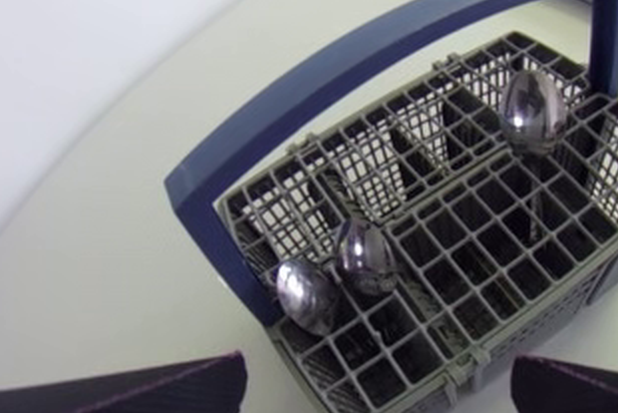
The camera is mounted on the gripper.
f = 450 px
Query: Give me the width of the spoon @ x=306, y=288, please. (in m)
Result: I'd say 0.031 metres.
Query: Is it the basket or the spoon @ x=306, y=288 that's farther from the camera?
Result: That's the basket.
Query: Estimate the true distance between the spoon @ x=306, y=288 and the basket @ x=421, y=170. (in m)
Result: It's about 0.094 metres.
